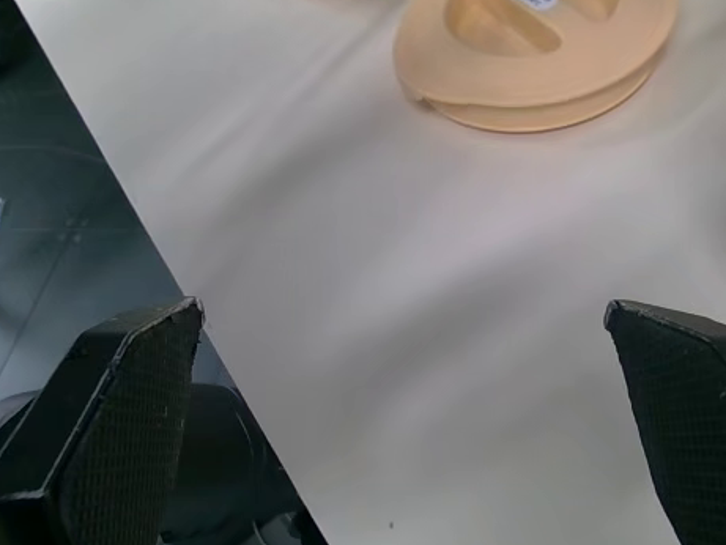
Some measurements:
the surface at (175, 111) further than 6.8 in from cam yes
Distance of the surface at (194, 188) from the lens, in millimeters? 312 mm or so.
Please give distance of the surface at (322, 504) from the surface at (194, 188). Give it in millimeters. Just about 173 mm.
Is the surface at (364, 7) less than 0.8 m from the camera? yes
